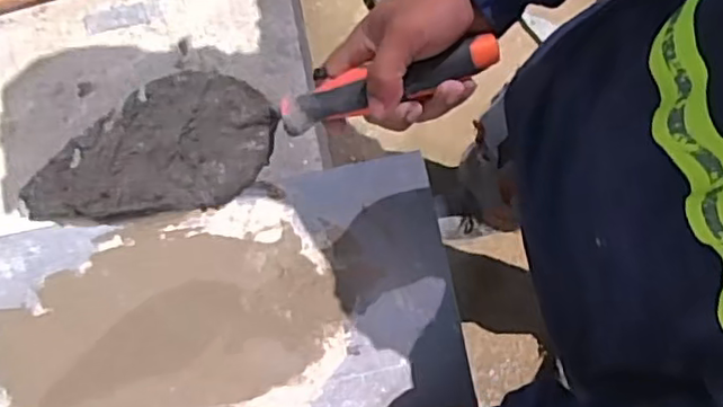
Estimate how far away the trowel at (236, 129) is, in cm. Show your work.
Edges: (22, 211), (499, 48)
Physical size ≈ 33.3 cm
Size in the image = √((499 − 22)² + (211 − 48)²) = 504 px
Focal length ≈ 700 px
Distance from the camera = focal length × physical size / size in the image = 700 × 33.3 / 504 = 46.2 cm
